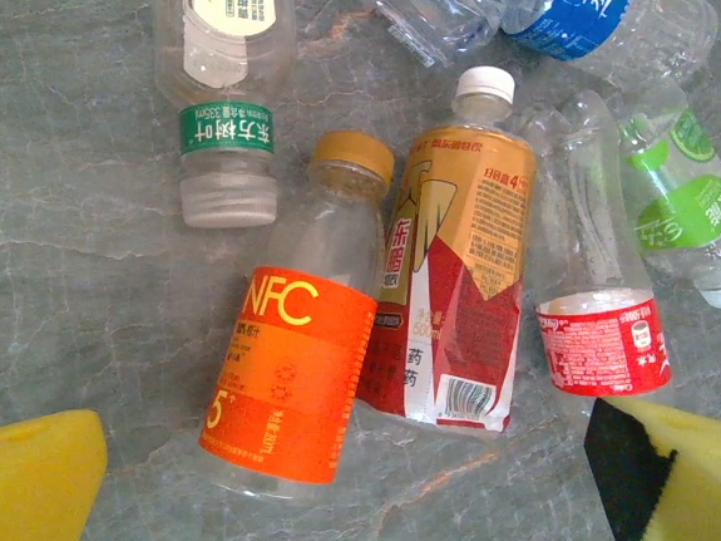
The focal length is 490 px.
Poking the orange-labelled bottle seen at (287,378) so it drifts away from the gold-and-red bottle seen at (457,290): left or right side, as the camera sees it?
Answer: Right.
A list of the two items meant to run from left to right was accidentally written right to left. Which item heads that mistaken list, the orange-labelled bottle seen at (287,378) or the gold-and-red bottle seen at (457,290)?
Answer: The gold-and-red bottle.
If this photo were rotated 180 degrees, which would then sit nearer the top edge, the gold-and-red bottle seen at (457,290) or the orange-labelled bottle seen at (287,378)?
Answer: The orange-labelled bottle.
